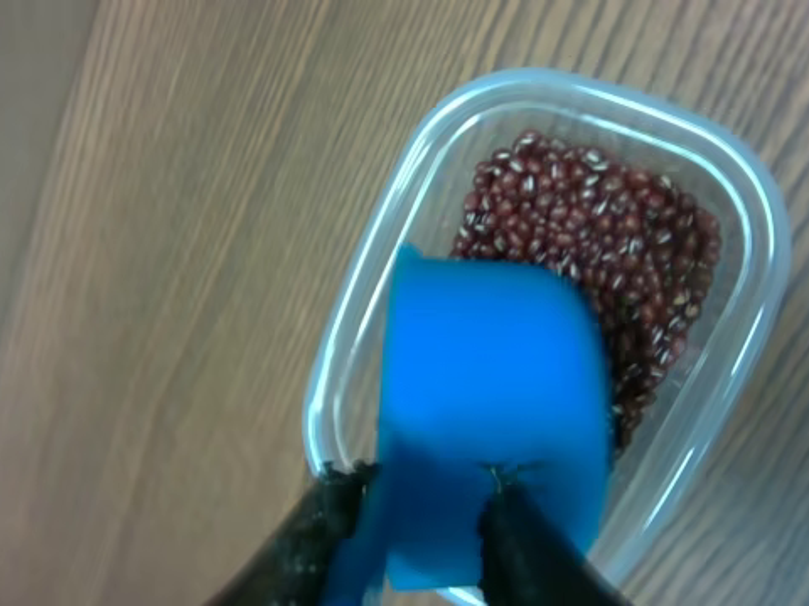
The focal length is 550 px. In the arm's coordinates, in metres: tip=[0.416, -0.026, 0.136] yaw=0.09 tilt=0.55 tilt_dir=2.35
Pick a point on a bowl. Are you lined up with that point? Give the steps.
Bowl: at (583, 110)
Going straight down, the gripper lands at: (444, 487)
Gap right in the picture ≈ 0.017 m
Gap up in the picture ≈ 0.089 m
Picture right, in the arm's axes = (cos(yaw), sin(yaw)) = (cos(0.09), sin(0.09)) = (0.996, 0.090)
Picture up, in the arm's axes = (-sin(yaw), cos(yaw)) = (-0.090, 0.996)
Move = gap right * picture right + gap up * picture up = 0.017 * (0.996, 0.090) + 0.089 * (-0.090, 0.996) = (0.009, 0.090) m
New position = tip + move = (0.416, -0.026) + (0.009, 0.090) = (0.425, 0.064) m
Length of the move = sqrt(0.009^2 + 0.090^2) = 0.090 m
Lined up (within 0.02 m)? 0.090 >= 0.02, so no
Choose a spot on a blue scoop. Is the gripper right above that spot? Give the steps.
Blue scoop: at (494, 377)
Going straight down, the gripper lands at: (444, 487)
Gap right in the picture ≈ 0.007 m
Gap up in the picture ≈ 0.018 m
Picture right, in the arm's axes = (cos(yaw), sin(yaw)) = (cos(0.09), sin(0.09)) = (0.996, 0.090)
Picture up, in the arm's axes = (-sin(yaw), cos(yaw)) = (-0.090, 0.996)
Move = gap right * picture right + gap up * picture up = 0.007 * (0.996, 0.090) + 0.018 * (-0.090, 0.996) = (0.005, 0.019) m
New position = tip + move = (0.416, -0.026) + (0.005, 0.019) = (0.421, -0.007) m
Length of the move = sqrt(0.005^2 + 0.019^2) = 0.01965 m
Lined up (within 0.02 m)? 0.01965 < 0.02, so yes
